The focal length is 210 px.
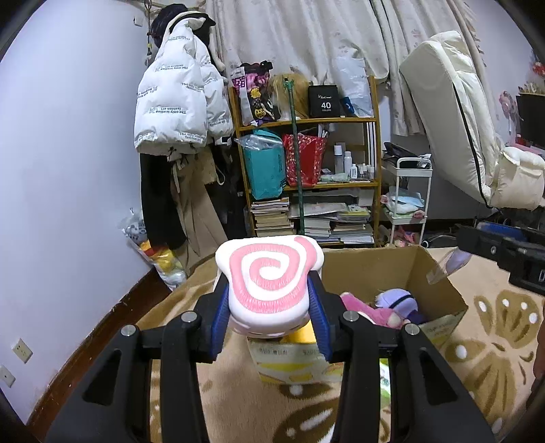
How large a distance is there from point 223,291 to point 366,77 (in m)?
1.106

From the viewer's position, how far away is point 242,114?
91.0 centimetres

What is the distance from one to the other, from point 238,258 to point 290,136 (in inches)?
35.97

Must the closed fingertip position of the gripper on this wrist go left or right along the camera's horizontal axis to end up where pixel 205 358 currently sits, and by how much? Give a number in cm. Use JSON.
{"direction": "left", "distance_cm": 2.3}

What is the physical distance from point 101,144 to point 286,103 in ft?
3.093

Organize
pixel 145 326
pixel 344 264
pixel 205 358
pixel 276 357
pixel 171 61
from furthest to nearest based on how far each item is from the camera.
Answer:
1. pixel 171 61
2. pixel 145 326
3. pixel 344 264
4. pixel 276 357
5. pixel 205 358

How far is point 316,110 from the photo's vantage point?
0.872 meters

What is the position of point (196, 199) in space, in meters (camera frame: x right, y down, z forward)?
(-0.361, -0.113, 0.985)

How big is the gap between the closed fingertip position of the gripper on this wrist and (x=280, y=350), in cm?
8.4

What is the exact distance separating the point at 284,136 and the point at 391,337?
3.241 feet

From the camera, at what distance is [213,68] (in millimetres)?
747

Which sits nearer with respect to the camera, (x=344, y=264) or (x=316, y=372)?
(x=316, y=372)

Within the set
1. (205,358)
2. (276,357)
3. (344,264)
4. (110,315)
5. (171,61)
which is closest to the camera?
(205,358)

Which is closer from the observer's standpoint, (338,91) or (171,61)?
(171,61)

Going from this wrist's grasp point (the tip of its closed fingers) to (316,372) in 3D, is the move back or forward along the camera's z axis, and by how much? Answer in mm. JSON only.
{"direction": "forward", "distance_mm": 50}

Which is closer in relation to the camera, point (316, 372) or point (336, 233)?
point (316, 372)

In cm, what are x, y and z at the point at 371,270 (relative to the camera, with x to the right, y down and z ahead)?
(15.3, 7.1, 28.4)

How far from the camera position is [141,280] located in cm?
101.2

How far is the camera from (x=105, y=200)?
79.5 centimetres

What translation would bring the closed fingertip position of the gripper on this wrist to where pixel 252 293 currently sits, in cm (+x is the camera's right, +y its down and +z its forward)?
(-0.9, 0.2, -2.7)

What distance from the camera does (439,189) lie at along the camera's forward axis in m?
1.084

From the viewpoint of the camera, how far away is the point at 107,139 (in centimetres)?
76.5

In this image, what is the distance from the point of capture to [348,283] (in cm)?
29.5

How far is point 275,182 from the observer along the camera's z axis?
987 millimetres

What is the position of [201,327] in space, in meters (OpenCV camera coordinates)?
(-0.026, 0.040, 0.070)

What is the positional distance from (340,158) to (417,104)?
0.582 m

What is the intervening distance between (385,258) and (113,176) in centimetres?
114.5
